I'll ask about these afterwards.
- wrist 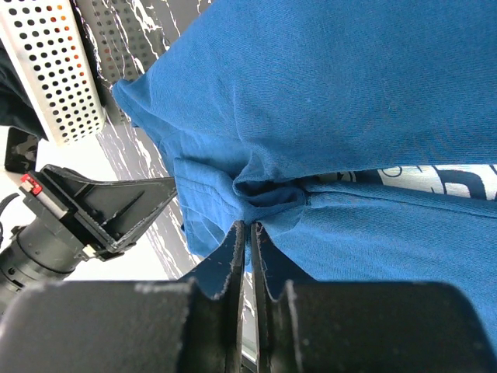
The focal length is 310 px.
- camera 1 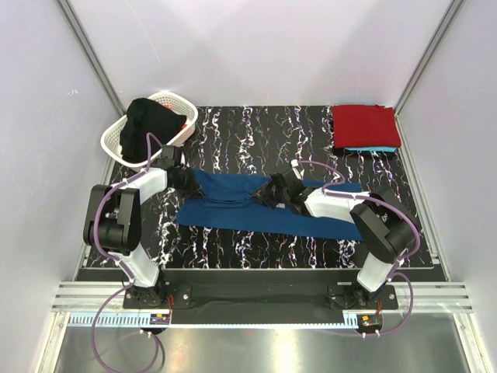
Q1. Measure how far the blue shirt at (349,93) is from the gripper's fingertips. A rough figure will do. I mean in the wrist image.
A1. 3 inches

